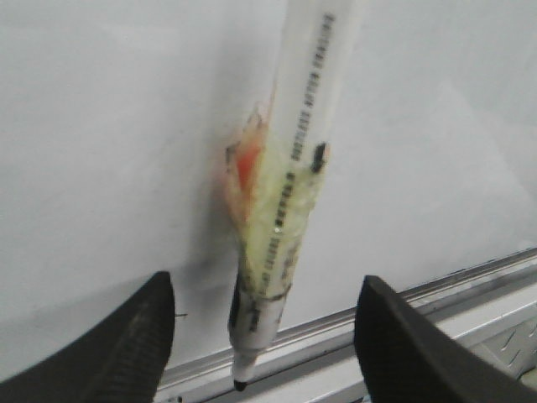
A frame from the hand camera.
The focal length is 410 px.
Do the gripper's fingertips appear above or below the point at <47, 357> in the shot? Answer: Above.
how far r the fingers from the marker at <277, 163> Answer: 53 mm.
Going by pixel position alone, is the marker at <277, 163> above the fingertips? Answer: Yes.
